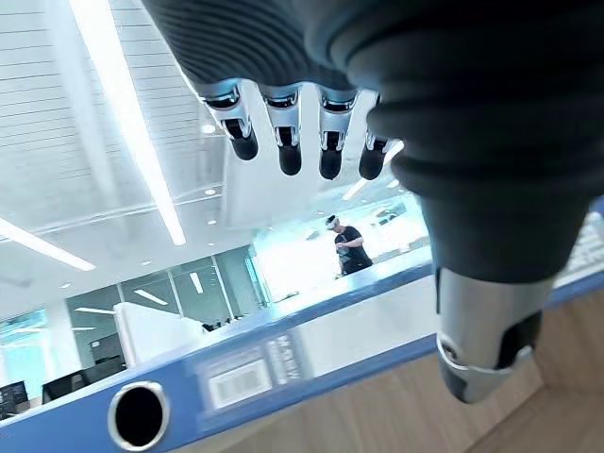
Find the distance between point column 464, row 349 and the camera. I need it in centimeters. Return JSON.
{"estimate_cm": 8.9}
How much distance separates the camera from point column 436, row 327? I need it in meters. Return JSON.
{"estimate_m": 0.146}
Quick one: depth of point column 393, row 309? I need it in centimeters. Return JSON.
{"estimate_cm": 15.0}
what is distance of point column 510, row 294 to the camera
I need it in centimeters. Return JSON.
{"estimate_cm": 7.2}
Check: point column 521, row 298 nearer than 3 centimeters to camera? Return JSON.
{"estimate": false}
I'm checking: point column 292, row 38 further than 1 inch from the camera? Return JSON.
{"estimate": true}
